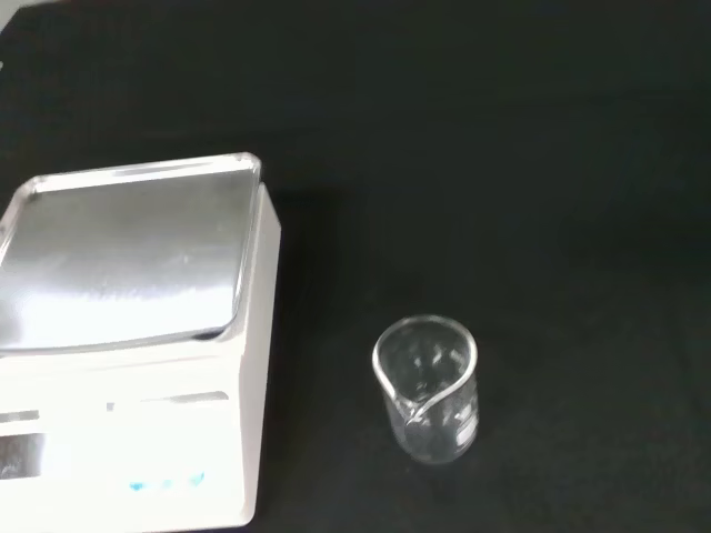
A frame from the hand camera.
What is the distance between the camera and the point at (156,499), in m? 0.365 m
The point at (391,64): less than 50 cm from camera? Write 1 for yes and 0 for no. 0
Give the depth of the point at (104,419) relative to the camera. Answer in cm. 38.4 cm
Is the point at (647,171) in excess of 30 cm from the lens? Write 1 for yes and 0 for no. 1
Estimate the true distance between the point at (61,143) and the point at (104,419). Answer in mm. 377 mm
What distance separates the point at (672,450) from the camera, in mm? 372 mm
